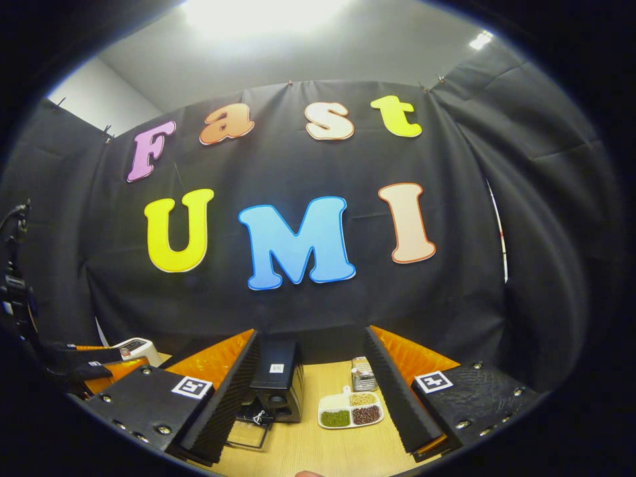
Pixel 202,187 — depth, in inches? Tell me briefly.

The distance from the camera to pixel 202,187 is 25 inches.

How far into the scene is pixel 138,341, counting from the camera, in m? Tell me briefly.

In this image, the depth of pixel 138,341 is roughly 0.45 meters.

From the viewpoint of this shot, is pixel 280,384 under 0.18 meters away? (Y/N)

N

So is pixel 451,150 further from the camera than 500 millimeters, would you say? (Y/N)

Y

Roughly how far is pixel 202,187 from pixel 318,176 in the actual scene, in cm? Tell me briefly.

Between pixel 202,187 and pixel 318,176, the distance is 40 centimeters.

